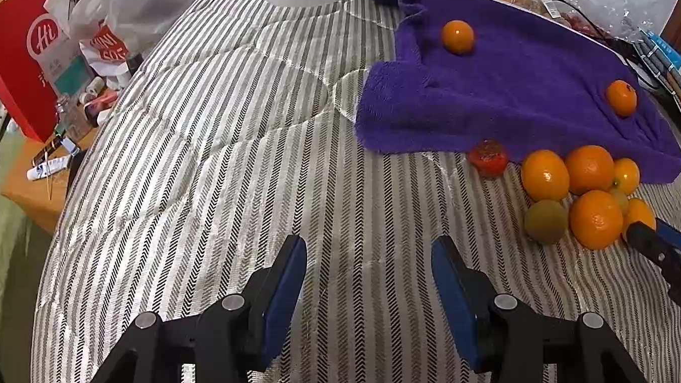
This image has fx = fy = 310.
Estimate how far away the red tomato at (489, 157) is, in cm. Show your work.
Physical size ≈ 2.3 cm
Edge pixels: (478, 144), (502, 173)
Size in the image = sqrt((502 - 478)^2 + (173 - 144)^2) = 38 px
Distance = focal length * physical size / size in the image = 310 * 2.3 / 38 = 18.8 cm
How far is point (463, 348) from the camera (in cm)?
7.2
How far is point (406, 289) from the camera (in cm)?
13.8
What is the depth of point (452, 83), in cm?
23.5
